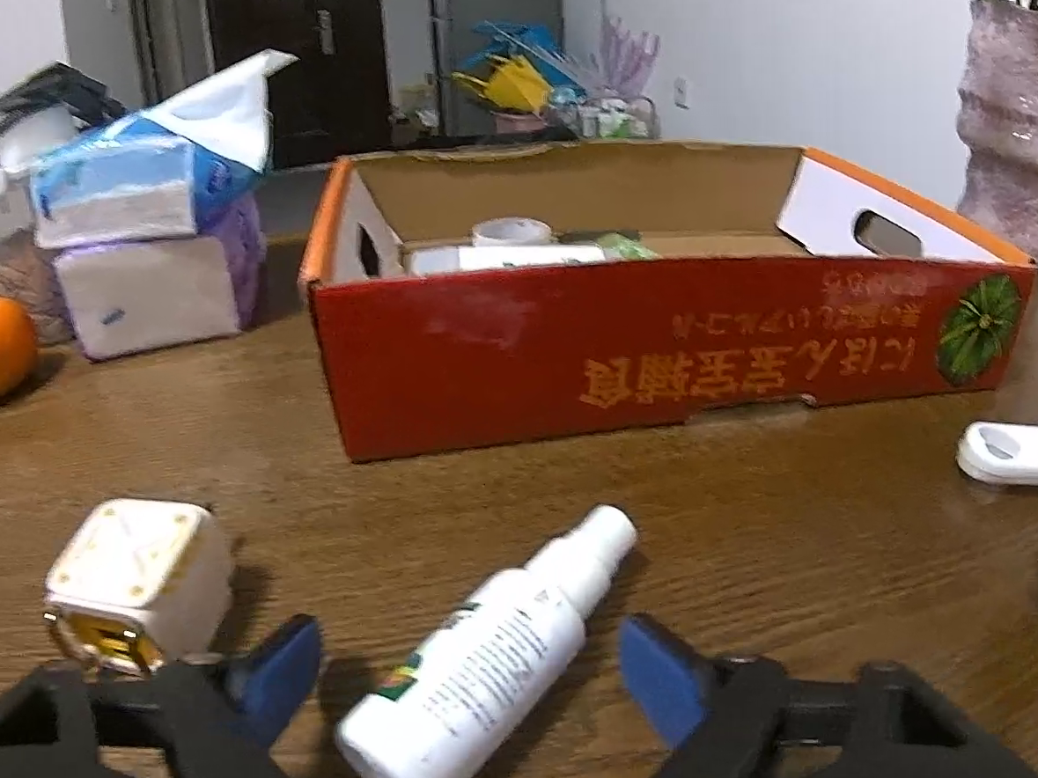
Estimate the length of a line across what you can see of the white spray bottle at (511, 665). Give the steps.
Real size ≈ 2.8 cm
Opposite edges: (457, 609), (541, 696)
Size in the image = √((541 − 457)² + (696 − 609)²) = 121 px
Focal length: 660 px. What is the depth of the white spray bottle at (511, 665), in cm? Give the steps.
Depth = focal length × real size ÷ size in the image = 660 × 2.8 ÷ 121 = 15.3 cm
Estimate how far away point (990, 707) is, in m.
0.134
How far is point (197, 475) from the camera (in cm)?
24.3
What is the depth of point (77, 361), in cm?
34.0
